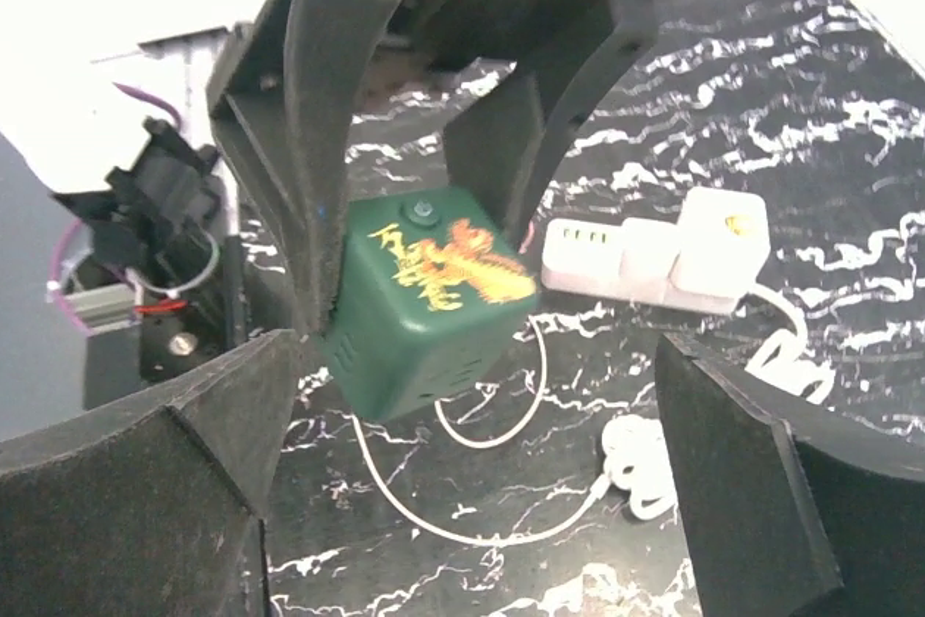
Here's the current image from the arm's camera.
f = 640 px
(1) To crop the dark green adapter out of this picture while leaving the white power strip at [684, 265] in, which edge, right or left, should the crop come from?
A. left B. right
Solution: A
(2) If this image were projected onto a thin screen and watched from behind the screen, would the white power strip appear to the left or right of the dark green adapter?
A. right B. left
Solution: B
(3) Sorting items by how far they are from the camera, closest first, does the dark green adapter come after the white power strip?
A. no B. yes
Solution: A
